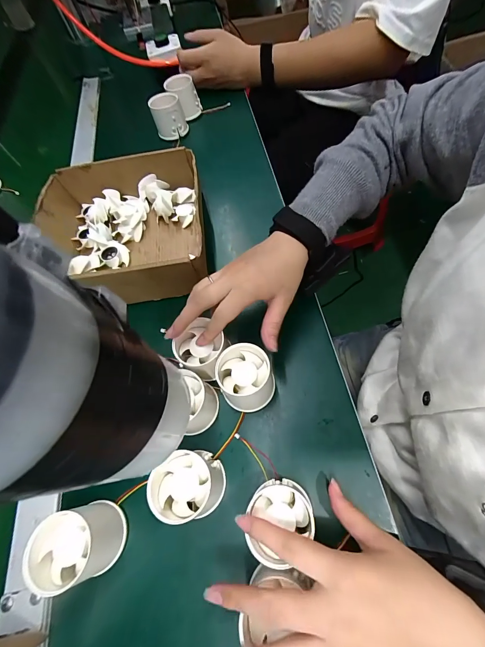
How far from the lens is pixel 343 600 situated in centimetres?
18.0

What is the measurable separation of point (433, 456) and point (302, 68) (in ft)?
2.128

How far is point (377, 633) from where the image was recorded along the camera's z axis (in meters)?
0.171

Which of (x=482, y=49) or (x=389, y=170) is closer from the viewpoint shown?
(x=389, y=170)

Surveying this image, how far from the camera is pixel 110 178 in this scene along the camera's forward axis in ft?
1.447

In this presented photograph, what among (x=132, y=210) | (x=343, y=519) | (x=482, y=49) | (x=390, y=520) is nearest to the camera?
(x=343, y=519)

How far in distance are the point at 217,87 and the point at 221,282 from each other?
518 millimetres

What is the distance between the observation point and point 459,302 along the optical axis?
0.719ft

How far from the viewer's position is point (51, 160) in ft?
4.174

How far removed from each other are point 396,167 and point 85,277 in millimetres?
353

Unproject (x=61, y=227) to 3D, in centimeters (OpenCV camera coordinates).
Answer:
(-24.7, -13.4, 42.8)

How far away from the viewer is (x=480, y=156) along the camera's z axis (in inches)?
8.36

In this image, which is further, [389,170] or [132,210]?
[132,210]

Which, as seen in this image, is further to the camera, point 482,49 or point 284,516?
point 482,49

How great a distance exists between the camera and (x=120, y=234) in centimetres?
43.4

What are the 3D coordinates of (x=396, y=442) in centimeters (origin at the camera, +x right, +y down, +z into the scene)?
(19.8, 15.1, 37.4)

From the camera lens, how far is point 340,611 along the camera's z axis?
0.178 m

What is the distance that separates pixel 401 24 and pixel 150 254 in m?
0.538

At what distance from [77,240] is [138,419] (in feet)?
1.345

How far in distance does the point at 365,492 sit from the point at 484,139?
1.002 feet

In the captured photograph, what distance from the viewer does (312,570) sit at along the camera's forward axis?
192 millimetres

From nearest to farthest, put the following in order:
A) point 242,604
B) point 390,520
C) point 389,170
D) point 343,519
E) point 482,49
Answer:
point 242,604
point 343,519
point 390,520
point 389,170
point 482,49

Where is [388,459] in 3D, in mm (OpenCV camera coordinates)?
(193, 178, 386)
